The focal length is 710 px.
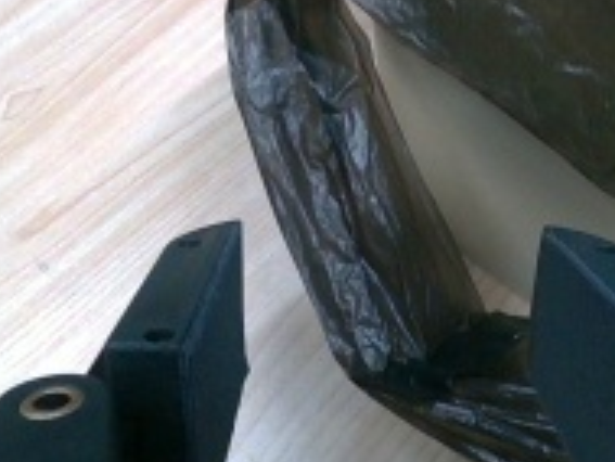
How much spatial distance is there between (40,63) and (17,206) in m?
0.076

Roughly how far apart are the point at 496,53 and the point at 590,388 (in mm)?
69

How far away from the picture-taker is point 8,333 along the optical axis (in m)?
0.250

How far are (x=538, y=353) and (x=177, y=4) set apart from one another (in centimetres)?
26.6

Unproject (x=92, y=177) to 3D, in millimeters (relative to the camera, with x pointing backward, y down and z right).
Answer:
(-281, -21, -84)

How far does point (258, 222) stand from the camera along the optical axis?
26.0 centimetres

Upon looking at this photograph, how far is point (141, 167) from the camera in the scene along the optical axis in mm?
280

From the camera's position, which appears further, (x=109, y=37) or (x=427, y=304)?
(x=109, y=37)

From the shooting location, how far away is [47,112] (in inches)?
11.89

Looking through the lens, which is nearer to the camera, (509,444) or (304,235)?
(509,444)

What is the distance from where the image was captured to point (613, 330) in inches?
3.23

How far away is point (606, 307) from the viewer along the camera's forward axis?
84mm

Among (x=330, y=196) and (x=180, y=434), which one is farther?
(x=330, y=196)

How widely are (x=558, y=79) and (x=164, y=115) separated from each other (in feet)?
0.649

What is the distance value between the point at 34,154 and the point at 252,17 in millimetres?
153

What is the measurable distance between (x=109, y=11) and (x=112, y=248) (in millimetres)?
128

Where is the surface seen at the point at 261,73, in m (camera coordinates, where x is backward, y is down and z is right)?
(-0.175, -0.038, -0.011)

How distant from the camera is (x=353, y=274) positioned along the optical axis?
168 millimetres

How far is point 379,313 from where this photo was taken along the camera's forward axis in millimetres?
168

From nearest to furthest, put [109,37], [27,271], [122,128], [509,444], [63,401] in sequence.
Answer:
[63,401] < [509,444] < [27,271] < [122,128] < [109,37]

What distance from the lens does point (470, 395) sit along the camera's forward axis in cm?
15.2

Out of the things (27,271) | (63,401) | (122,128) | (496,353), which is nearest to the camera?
(63,401)

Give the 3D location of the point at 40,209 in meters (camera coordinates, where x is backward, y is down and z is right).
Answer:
(-0.276, -0.008, -0.103)
